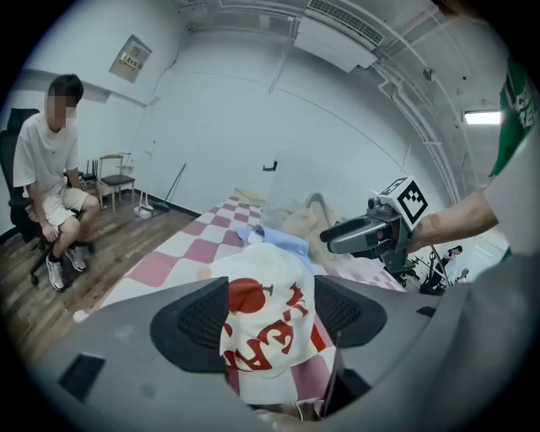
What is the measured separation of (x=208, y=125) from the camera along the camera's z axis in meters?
1.376

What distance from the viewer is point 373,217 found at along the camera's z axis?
20.3cm

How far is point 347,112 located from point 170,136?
2.550 m

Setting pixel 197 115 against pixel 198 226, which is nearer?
pixel 198 226

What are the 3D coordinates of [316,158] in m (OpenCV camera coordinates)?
(0.616, -0.789, 1.612)

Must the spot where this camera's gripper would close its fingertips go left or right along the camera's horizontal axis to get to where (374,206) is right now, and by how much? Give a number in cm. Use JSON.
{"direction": "right", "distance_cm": 18.9}

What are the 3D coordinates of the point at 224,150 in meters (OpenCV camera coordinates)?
(-0.625, -0.852, 1.508)

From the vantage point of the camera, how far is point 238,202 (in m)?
0.734

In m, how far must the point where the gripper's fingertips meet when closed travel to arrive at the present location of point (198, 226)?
0.342

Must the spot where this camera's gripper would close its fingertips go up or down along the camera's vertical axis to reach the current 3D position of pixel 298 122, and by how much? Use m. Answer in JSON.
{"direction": "up", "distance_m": 1.280}

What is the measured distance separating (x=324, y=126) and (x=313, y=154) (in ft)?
1.473

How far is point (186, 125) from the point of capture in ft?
4.372

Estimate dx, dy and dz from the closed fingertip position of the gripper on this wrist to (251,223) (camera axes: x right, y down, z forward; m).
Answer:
(-0.092, -0.022, 0.422)

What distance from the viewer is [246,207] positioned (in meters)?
0.706

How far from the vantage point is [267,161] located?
5.237 feet

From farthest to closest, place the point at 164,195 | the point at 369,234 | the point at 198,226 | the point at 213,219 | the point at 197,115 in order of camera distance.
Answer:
the point at 164,195 → the point at 197,115 → the point at 213,219 → the point at 198,226 → the point at 369,234

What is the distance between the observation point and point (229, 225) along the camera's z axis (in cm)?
44.1

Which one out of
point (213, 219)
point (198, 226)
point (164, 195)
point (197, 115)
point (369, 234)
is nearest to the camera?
point (369, 234)

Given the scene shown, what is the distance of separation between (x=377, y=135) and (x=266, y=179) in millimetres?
1967

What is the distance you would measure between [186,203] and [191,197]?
0.471 feet

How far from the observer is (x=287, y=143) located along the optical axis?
1.537 meters

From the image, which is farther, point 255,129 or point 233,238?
point 255,129

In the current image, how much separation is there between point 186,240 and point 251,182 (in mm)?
1480

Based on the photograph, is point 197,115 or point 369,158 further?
point 369,158

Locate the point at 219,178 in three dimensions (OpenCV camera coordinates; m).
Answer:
(-0.703, -0.504, 1.621)

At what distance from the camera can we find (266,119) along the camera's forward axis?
141.5 cm

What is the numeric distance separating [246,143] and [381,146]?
214.9 centimetres
